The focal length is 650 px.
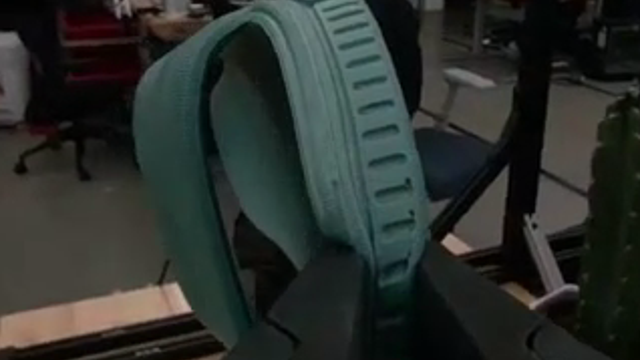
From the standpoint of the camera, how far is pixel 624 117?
1.824ft

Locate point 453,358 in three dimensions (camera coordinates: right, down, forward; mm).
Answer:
(16, 21, 77)

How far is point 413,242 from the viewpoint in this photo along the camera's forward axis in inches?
3.88

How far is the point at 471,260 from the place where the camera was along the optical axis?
1002mm

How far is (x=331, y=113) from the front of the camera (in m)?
0.104

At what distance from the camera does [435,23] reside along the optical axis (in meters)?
5.765

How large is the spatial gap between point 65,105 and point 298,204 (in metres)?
4.201

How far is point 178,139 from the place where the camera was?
5.15 inches

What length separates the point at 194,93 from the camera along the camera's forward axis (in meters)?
0.131

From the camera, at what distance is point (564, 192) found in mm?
3307

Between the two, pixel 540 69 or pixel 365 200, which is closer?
pixel 365 200

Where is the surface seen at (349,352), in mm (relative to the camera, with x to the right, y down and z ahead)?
(3, 18, 68)

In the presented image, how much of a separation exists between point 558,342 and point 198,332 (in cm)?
81.4

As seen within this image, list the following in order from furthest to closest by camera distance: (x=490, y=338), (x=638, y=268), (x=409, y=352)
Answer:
(x=638, y=268) → (x=409, y=352) → (x=490, y=338)

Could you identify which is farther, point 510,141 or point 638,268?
point 510,141

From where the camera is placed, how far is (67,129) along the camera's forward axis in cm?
405.1

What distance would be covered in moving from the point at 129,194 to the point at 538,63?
3.146 metres

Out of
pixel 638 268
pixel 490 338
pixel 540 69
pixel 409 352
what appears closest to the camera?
pixel 490 338

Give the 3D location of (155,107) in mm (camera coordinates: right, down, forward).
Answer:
(-34, -15, 135)

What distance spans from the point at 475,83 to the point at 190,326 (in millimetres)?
2095

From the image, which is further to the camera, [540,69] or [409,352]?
[540,69]

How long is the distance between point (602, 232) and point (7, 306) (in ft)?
8.516
